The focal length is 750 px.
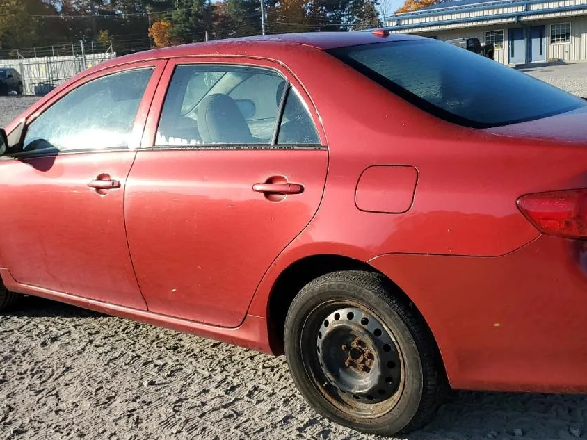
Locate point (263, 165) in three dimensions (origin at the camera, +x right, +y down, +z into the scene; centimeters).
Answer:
(-13, -23, 322)

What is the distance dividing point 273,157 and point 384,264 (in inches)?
28.7

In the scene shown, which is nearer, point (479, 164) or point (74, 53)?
point (479, 164)

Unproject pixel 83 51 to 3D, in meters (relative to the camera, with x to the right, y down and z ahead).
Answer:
(-12.45, -10.00, 44.91)

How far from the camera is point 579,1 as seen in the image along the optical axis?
1855 inches

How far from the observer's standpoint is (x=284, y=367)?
12.5ft

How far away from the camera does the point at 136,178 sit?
145 inches

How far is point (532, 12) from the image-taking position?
47969 mm

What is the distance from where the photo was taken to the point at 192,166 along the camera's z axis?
349 centimetres

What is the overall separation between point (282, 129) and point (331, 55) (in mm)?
389

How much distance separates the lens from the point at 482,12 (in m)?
50.0

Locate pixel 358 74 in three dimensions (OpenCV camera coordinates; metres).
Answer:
(0.27, -0.61, 3.15)

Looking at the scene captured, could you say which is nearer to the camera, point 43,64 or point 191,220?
point 191,220

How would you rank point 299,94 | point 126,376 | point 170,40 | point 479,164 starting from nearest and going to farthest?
point 479,164 < point 299,94 < point 126,376 < point 170,40

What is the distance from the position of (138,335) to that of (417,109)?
2.27 metres

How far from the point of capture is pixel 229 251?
332 cm

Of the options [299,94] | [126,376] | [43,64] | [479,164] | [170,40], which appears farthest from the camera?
[170,40]

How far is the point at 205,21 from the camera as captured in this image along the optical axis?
79.5m

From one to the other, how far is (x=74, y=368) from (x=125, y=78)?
5.11 ft

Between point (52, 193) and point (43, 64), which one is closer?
point (52, 193)

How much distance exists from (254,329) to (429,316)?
91cm

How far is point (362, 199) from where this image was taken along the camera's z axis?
287 centimetres

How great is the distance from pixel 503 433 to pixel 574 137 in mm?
1221
